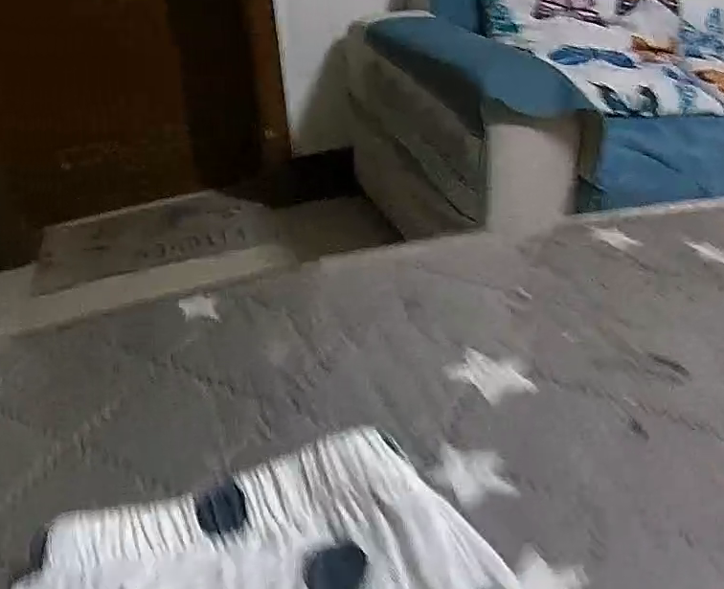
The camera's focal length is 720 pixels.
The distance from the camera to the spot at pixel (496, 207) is 49.6 in.
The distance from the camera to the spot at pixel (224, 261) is 70.7 in.
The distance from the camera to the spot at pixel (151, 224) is 79.8 in.
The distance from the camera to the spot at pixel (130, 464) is 8.9 in.
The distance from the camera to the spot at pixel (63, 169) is 79.9 in.
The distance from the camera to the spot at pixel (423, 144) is 58.0 in.
